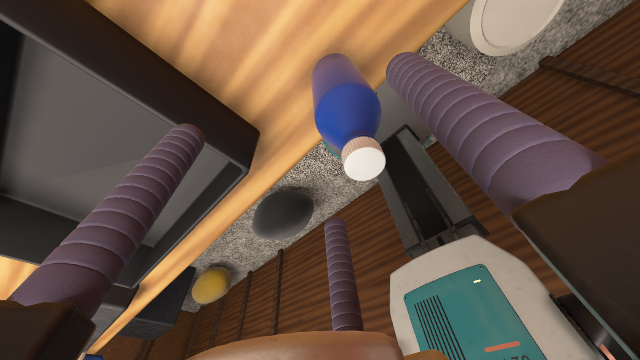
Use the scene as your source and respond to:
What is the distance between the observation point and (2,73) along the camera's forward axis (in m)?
0.29

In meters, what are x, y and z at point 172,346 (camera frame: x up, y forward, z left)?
(-2.038, 2.747, 1.806)

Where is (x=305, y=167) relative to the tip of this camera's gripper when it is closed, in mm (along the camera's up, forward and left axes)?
(73, 1473, 97)

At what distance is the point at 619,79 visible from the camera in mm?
928

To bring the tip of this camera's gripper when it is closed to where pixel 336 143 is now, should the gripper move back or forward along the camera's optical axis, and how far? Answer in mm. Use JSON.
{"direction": "forward", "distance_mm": 65}

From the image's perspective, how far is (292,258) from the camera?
206.3 centimetres

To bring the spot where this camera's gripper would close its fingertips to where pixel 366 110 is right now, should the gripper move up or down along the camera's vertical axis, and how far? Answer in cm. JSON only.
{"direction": "up", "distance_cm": 4.4}

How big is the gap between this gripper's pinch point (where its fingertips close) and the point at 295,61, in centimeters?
23.7

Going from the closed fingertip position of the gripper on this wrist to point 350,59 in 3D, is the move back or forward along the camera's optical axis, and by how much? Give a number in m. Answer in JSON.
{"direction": "forward", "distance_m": 0.166}

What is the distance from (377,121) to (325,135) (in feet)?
0.17

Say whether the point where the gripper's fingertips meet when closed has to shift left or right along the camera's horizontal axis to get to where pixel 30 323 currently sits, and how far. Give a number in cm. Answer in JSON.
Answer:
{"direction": "left", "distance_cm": 5.4}

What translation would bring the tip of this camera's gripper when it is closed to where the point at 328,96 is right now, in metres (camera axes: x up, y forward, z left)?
(0.062, 0.072, -0.015)

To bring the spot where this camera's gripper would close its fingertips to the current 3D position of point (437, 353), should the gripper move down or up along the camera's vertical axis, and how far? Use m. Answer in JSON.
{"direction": "down", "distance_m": 0.055}

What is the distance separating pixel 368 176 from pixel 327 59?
19.6cm

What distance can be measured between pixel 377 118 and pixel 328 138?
0.05m

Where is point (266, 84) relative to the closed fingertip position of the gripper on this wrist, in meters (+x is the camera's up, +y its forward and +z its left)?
(0.126, 0.198, 0.073)

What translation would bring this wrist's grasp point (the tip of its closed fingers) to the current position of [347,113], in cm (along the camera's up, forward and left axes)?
(4.1, 5.5, -3.1)

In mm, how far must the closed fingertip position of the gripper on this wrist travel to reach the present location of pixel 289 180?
1558

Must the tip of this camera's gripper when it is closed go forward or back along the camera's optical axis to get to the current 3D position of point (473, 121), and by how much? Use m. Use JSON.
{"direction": "back", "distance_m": 0.087}

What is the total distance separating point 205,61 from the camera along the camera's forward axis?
1.028 ft
